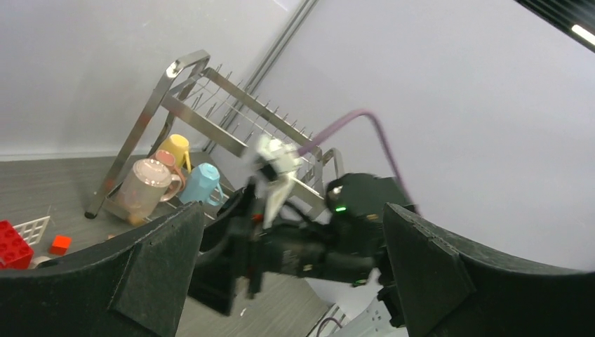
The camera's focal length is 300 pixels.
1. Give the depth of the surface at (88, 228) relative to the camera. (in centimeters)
65.4 centimetres
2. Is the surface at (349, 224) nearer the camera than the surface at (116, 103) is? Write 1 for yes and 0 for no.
1
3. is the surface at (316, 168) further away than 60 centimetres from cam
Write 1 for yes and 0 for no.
1
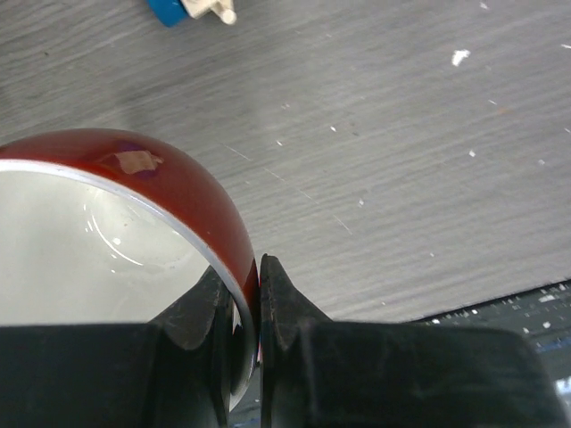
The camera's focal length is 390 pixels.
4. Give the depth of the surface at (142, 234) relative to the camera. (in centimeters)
17.2 centimetres
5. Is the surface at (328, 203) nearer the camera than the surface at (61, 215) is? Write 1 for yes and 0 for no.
0
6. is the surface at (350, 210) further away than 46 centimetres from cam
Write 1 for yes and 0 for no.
0
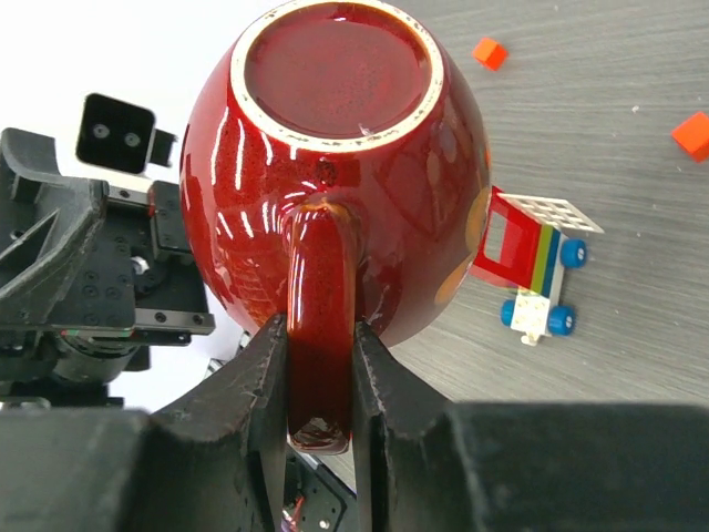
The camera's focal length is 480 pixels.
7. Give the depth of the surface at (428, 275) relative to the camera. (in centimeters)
13.7 centimetres
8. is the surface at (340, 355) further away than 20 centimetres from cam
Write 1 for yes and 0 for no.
0
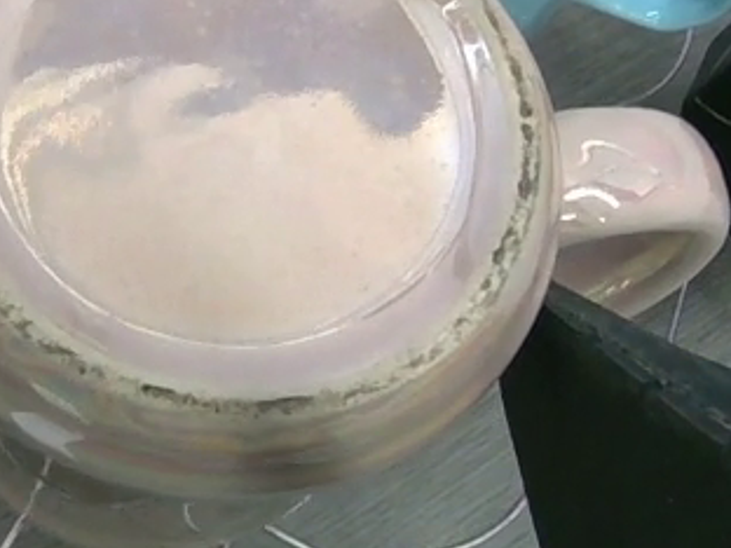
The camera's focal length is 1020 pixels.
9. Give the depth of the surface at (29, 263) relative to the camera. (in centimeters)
9.7 centimetres
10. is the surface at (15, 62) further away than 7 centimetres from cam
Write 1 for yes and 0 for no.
1
